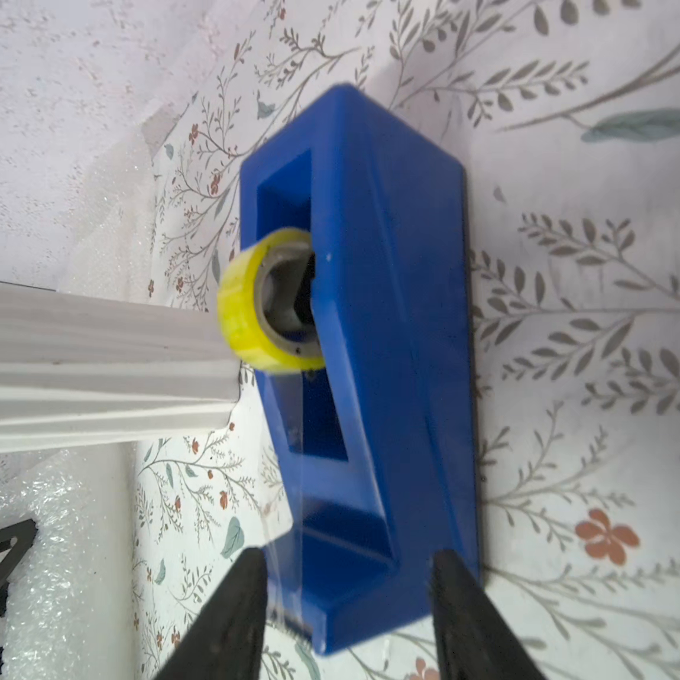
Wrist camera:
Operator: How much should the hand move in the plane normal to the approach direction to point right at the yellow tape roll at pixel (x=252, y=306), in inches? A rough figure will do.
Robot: Move 1 in left and 2 in up.
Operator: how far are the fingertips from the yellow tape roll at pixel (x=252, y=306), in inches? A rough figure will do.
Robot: roughly 3 in
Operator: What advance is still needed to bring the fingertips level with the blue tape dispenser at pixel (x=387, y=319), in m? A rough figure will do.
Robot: I'd say 0.04 m.
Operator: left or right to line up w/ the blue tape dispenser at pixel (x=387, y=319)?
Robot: Right.
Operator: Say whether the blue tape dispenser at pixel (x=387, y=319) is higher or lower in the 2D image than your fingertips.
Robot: In the 2D image, the blue tape dispenser at pixel (x=387, y=319) appears higher than the fingertips.
